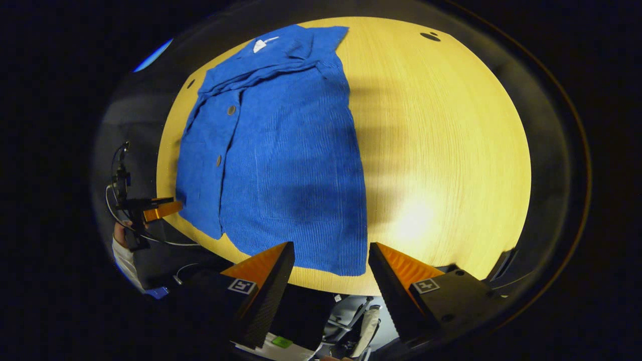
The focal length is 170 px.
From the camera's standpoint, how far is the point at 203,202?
0.863 ft

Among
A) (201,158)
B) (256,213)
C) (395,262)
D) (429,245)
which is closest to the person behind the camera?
(395,262)

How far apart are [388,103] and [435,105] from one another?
2.92 inches

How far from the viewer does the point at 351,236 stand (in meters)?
0.187

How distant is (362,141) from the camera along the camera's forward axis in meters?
0.193

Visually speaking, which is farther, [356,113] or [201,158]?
[201,158]

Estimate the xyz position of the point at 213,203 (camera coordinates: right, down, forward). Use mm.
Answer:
(-205, 41, 252)

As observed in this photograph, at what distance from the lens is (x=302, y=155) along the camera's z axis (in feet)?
0.677

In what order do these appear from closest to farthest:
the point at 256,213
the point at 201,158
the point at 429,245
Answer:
the point at 429,245 → the point at 256,213 → the point at 201,158

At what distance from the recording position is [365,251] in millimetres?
180

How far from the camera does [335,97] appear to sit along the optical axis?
190 mm

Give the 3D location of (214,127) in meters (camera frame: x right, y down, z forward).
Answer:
(-0.226, -0.137, 0.261)

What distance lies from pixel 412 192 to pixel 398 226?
0.168ft

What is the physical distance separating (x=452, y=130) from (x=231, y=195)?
1.184 ft

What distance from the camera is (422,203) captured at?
6.75 inches

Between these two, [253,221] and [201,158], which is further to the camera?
[201,158]

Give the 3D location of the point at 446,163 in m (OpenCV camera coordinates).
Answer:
(0.161, -0.032, 0.161)

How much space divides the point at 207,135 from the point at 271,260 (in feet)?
1.067

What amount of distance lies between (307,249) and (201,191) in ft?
0.838

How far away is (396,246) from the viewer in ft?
0.590

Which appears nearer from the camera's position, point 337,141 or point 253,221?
point 337,141

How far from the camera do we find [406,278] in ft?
0.243

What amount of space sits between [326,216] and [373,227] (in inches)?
2.44
